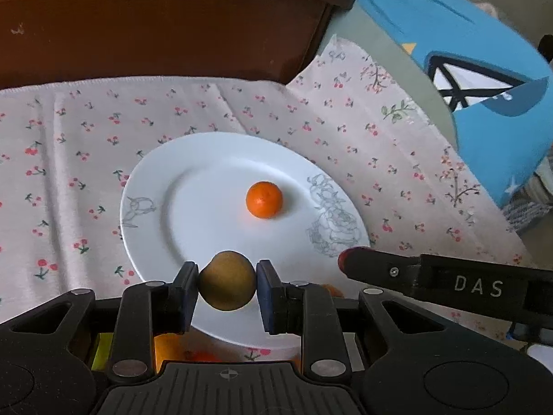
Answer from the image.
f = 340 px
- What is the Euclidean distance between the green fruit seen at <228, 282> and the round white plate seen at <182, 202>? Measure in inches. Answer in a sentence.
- From the green fruit seen at <228, 282> to the round white plate seen at <182, 202> it is 5.2 in.
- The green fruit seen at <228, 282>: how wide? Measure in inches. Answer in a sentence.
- The real-world width of the green fruit seen at <228, 282> is close to 0.9 in.
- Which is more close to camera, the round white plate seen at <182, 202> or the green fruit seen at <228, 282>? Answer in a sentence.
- Of the round white plate seen at <182, 202> and the green fruit seen at <228, 282>, the one in front from the camera's view is the green fruit.
